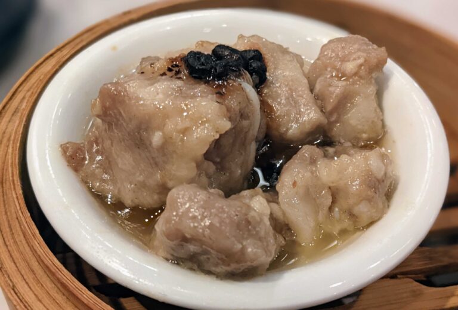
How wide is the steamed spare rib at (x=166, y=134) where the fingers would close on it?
34mm

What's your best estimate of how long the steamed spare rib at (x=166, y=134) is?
52mm

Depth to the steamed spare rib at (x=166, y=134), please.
157mm

